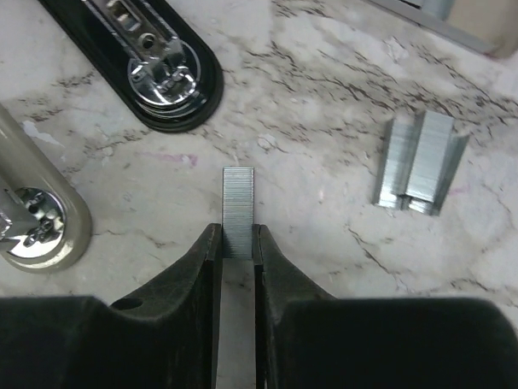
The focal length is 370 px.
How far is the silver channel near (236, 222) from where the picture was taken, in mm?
153 mm
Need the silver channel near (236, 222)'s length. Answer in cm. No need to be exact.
4 cm
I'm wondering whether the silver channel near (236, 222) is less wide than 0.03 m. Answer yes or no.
Yes
